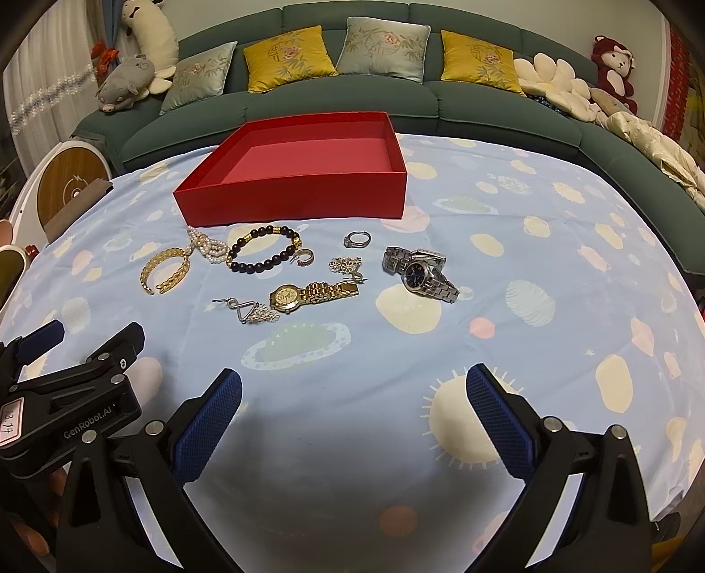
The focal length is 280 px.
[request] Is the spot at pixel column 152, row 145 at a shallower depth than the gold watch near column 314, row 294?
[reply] no
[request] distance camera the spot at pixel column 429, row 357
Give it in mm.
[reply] about 166 millimetres
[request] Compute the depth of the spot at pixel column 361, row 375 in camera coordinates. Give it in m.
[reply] about 0.16 metres
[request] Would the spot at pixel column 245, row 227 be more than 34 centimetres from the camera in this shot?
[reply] no
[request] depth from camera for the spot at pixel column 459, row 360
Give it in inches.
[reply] about 6 inches
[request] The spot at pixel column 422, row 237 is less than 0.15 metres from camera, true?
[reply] no
